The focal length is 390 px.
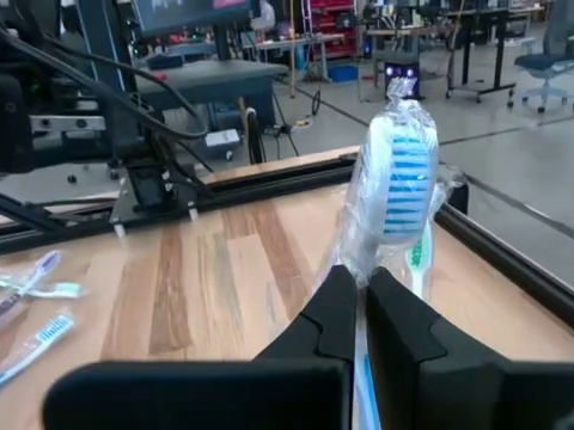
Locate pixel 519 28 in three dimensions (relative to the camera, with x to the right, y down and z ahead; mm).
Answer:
(2983, -2405, 4691)

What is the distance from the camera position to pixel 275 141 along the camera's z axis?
3711mm

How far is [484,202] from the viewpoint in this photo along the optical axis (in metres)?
2.38

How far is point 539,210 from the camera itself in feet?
7.21

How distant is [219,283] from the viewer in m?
0.45

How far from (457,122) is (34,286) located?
4.12 meters

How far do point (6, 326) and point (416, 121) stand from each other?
489 millimetres

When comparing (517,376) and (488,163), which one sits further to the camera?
(488,163)

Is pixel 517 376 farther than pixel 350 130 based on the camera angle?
No

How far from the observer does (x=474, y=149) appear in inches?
125.06

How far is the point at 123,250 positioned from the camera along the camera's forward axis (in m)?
0.55

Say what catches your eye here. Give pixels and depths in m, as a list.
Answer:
- wrapped toothbrush (390, 190): 0.099 m

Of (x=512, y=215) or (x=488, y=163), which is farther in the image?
(x=488, y=163)

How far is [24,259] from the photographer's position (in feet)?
1.84

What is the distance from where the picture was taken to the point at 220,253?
0.51 metres

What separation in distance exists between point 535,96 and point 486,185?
7.848ft

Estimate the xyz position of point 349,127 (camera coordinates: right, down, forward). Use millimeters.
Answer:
(670, -928, 4055)

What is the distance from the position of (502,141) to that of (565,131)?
0.62 metres
